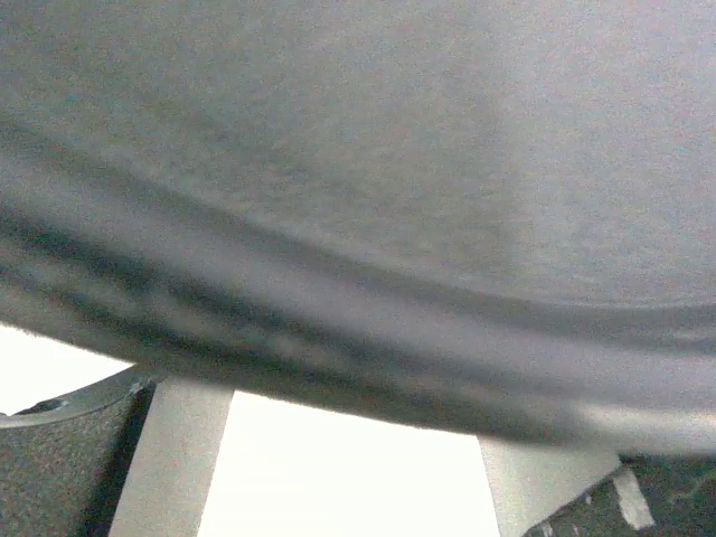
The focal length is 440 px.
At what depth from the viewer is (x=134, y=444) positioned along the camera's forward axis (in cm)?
7.7

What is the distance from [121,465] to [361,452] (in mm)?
235

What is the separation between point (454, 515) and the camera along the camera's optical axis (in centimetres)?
30.6

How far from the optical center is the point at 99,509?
0.069m

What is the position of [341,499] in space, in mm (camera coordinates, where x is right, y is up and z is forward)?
(-12, -146, 280)

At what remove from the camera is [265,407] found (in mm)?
270

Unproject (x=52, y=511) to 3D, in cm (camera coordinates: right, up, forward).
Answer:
(-4.4, -3.4, 6.1)

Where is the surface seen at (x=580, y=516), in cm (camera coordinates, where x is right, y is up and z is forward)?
(3.7, -4.1, 7.3)

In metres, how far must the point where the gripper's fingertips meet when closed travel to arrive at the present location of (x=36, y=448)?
0.102

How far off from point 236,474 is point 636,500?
0.247m

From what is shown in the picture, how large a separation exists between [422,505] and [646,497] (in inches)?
10.76

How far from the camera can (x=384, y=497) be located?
29.0cm

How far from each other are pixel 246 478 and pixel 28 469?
23.1 cm

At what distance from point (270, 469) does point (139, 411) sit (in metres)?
0.211

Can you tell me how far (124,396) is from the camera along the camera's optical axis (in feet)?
0.268

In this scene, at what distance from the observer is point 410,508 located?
296 millimetres

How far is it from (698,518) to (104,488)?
8.3 cm

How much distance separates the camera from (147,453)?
0.082 m

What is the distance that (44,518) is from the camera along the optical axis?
60 millimetres
